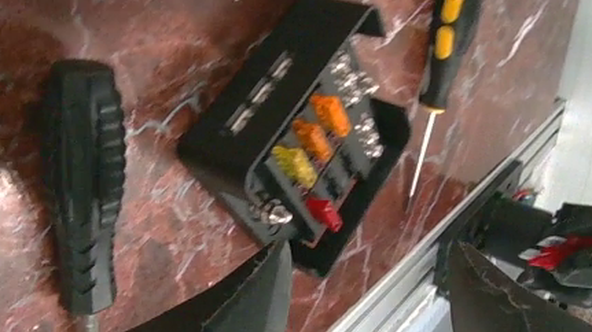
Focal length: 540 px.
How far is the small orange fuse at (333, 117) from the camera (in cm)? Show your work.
Actual size ≈ 1.9 cm
Opposite edges: (321, 94), (344, 137)
Apparent size = √((344 − 321)² + (137 − 94)²) = 49 px
Depth = focal length × actual size / apparent size = 540 × 1.9 / 49 = 20.9 cm
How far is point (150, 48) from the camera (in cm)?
16.2
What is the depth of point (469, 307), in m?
0.110
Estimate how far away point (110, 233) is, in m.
0.151
